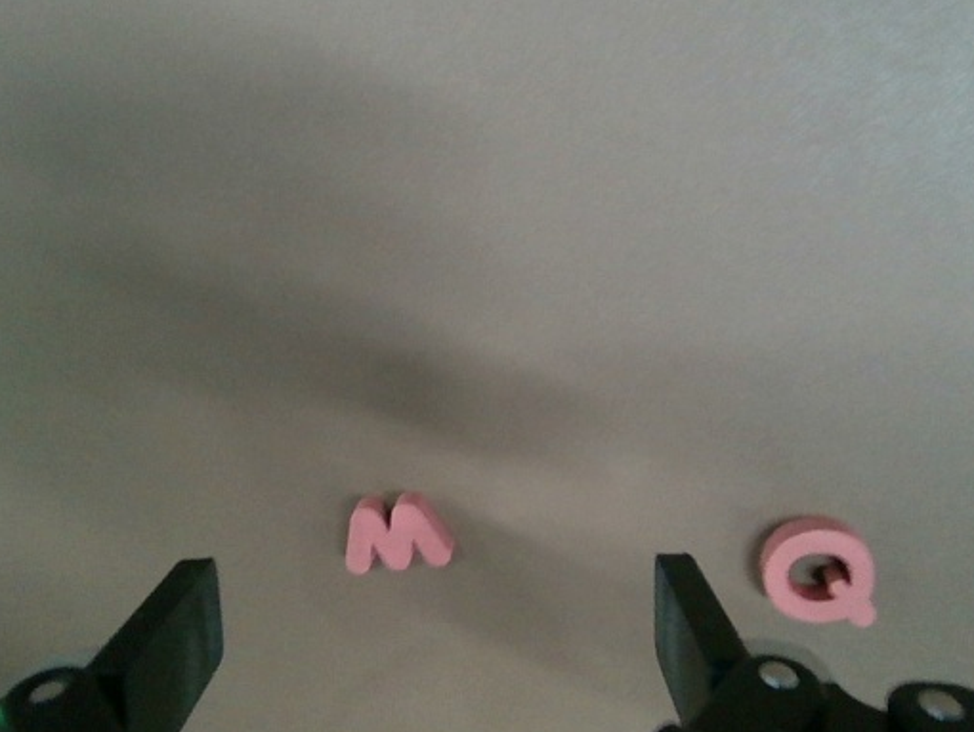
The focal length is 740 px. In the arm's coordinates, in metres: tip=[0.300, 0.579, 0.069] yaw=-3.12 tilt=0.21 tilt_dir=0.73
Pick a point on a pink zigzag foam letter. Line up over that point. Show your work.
Pink zigzag foam letter: pixel (413, 528)
Going straight down, the gripper lands at: (487, 427)
Error right in the image ≈ -0.024 m
Error up in the image ≈ -0.033 m
Image right, in the arm's axes = (cos(yaw), sin(yaw)) = (cos(-3.12), sin(-3.12)) = (-1.000, -0.022)
Image up, in the arm's axes = (-sin(yaw), cos(yaw)) = (0.022, -1.000)
Move = error right × image right + error up × image up = -0.024 × (-1.000, -0.022) + (-0.033) × (0.022, -1.000) = (0.023, 0.034) m
Goal = tip + move = (0.300, 0.579) + (0.023, 0.034) = (0.323, 0.613) m
Distance to move = √(0.023² + 0.034²) = 0.041 m
Lined up already (within 0.02 m)? 0.041 ≥ 0.02, so no
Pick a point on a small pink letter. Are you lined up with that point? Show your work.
Small pink letter: pixel (841, 595)
Going straight down, the gripper lands at: (487, 427)
Error right in the image ≈ 0.110 m
Error up in the image ≈ -0.046 m
Image right, in the arm's axes = (cos(yaw), sin(yaw)) = (cos(-3.12), sin(-3.12)) = (-1.000, -0.022)
Image up, in the arm's axes = (-sin(yaw), cos(yaw)) = (0.022, -1.000)
Move = error right × image right + error up × image up = 0.110 × (-1.000, -0.022) + (-0.046) × (0.022, -1.000) = (-0.111, 0.044) m
Goal = tip + move = (0.300, 0.579) + (-0.111, 0.044) = (0.189, 0.623) m
Distance to move = √((-0.111)² + 0.044²) = 0.119 m
Lined up (within 0.02 m)? 0.119 ≥ 0.02, so no
